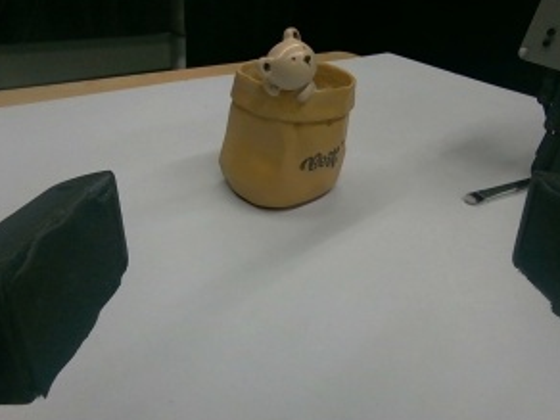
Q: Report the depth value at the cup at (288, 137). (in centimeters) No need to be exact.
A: 24 centimeters
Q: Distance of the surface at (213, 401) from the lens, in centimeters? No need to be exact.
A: 16 centimeters
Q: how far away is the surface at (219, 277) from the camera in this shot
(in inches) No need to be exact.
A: 8 inches
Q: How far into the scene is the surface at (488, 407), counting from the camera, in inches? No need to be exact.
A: 7 inches
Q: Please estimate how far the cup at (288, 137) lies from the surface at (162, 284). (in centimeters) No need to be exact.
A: 11 centimeters
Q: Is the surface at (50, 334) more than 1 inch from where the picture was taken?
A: yes
